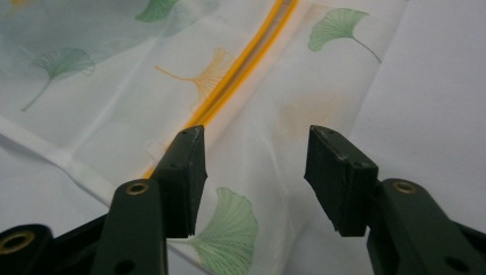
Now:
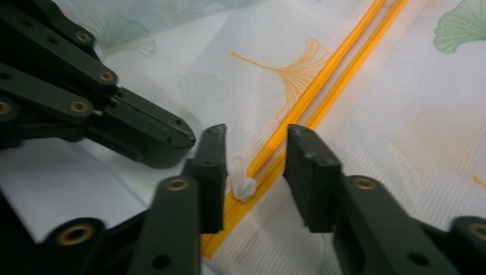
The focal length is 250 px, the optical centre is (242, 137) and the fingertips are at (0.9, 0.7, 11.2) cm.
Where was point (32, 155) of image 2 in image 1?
out of view
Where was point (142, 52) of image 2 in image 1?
[84, 72]
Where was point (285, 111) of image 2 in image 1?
[198, 105]
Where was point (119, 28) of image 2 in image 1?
[65, 56]
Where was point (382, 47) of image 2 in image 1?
[272, 52]
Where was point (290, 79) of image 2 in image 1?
[202, 81]
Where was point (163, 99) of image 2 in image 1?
[101, 108]
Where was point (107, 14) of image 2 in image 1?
[56, 48]
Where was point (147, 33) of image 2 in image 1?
[87, 56]
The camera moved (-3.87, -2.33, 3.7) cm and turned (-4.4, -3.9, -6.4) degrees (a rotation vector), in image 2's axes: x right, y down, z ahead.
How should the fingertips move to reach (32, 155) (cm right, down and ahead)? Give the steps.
Same point in image 1: out of view, so can't triangulate
Estimated depth ≈ 13.9 cm
Right of the camera = (x − centre x) × depth ÷ focal length = (32 − 242) × 13.9 ÷ 250 = -11.7 cm
Down from the camera = (y − centre y) × depth ÷ focal length = (155 − 137) × 13.9 ÷ 250 = 1.0 cm
Offset = (right, down, depth) − fingertips = (-11.7, 1.0, 13.9) − (0.9, 0.7, 11.2) = (-12.6, 0.3, 2.7) cm
If I closed now, would that point be between the fingertips? no
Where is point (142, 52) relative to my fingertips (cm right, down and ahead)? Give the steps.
Same point in image 1: (84, 72)
Lens distortion: small
Corrected for the turn = (84, 72) rotated by (4.4, 3.9, 6.4) degrees = (112, 38)
Parallax in x = 112 − 142 = -30 px
Pixels from centre = 112 − 242 = -130 px
Depth = (focal length × move right − pixels from centre × move ahead) ÷ parallax = (250 × (-3.87) − (-130) × 3.7) ÷ (-30) = (-967.5 − (-481)) ÷ (-30) = -486.5 ÷ (-30) = 16.2 cm
Right of the camera = (x − centre x) × depth ÷ focal length = (142 − 242) × 16.2 ÷ 250 = -6.5 cm
Down from the camera = (y − centre y) × depth ÷ focal length = (52 − 137) × 16.2 ÷ 250 = -5.5 cm
Offset = (right, down, depth) − fingertips = (-6.5, -5.5, 16.2) − (0.9, 0.7, 11.2) = (-7.4, -6.2, 5.0) cm
If I closed now, would that point be between the fingertips? no
